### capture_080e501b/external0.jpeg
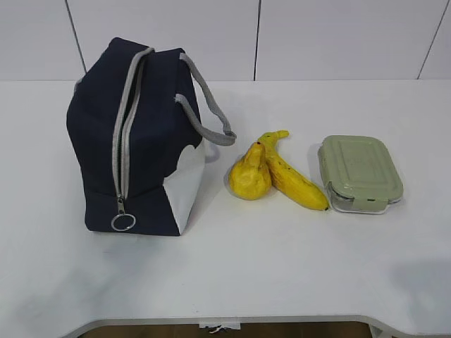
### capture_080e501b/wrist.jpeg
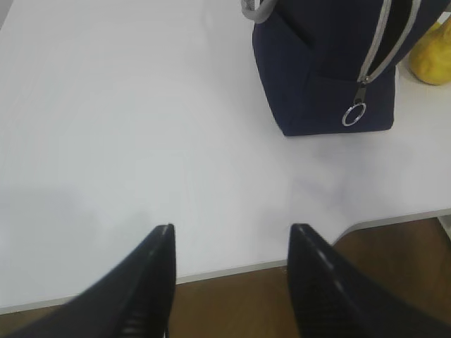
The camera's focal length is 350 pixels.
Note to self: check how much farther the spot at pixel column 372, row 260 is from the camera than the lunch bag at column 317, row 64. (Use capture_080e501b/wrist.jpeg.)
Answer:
721 mm
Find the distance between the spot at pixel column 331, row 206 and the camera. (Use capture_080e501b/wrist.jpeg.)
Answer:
374 mm
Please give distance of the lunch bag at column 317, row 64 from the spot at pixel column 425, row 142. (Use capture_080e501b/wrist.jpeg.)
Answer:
190 mm
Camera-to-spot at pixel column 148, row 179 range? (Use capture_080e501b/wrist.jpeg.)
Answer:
398 mm
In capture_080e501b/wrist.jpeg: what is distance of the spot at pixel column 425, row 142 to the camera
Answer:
424 mm
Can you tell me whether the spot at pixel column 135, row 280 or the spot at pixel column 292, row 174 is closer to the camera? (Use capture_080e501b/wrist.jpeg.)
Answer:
The spot at pixel column 135, row 280
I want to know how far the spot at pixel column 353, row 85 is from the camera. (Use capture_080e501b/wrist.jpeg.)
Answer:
362 mm
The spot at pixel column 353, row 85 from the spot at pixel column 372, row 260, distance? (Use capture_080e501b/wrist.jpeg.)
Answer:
857 mm
